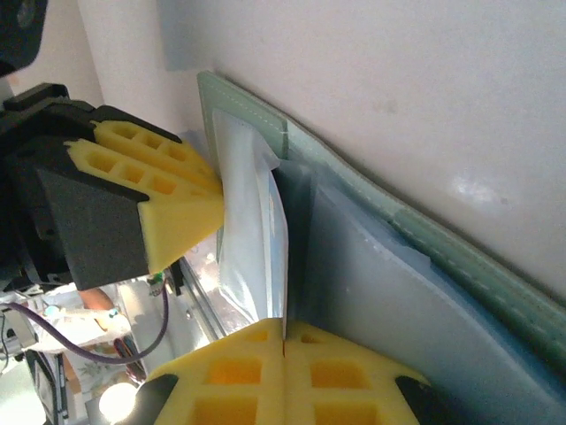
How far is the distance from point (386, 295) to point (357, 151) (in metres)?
0.03

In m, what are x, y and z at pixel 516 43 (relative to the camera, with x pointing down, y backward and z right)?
(-0.022, -0.045, 0.030)

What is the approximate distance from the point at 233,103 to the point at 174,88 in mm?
85

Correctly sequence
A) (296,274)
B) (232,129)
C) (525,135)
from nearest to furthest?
(525,135) < (296,274) < (232,129)

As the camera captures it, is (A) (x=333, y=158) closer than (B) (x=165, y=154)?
Yes

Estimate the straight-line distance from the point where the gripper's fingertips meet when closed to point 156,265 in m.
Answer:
0.07

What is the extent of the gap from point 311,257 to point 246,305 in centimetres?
7.4

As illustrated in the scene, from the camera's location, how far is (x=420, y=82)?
5.8cm

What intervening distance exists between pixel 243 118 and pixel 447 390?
0.10 meters

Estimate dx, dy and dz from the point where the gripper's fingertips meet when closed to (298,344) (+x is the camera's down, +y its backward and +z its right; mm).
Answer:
(-5, 19, 2)

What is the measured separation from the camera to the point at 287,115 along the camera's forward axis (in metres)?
0.10

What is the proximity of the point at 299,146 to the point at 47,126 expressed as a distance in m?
0.11

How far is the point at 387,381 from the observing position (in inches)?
2.43

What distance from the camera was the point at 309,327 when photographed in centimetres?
8.5

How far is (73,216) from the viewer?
12.2cm

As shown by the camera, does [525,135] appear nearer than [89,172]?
Yes

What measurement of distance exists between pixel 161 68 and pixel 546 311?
211 mm

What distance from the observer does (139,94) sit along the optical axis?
29.1 centimetres

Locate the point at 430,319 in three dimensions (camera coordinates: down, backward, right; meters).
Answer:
(0.019, -0.063, 0.027)

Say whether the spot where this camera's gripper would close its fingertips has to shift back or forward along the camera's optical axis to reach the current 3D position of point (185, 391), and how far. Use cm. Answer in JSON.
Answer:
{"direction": "back", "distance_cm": 3.5}

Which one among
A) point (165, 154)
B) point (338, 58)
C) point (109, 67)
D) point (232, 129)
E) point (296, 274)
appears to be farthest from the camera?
point (109, 67)

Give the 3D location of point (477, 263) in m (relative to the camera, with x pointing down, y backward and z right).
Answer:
(0.008, -0.056, 0.032)

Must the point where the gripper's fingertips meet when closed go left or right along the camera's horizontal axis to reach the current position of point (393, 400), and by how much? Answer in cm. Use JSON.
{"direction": "right", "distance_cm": 1.7}

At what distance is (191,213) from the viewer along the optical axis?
0.14 m

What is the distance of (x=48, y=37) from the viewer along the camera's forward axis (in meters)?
0.53

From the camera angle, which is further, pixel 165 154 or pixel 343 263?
pixel 165 154

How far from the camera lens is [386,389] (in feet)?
0.20
